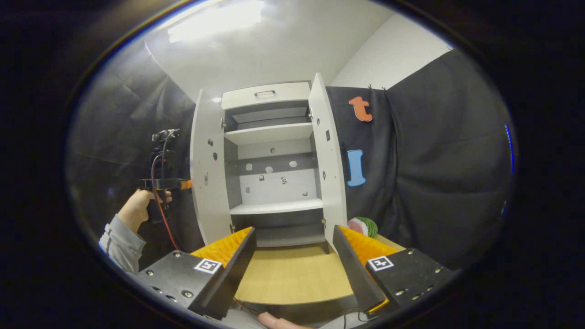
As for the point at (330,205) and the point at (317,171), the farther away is the point at (317,171).
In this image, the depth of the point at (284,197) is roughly 39 inches.
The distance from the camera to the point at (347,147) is 43 inches.
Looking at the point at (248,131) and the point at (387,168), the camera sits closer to the point at (248,131).
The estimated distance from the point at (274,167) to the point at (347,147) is 23 inches.
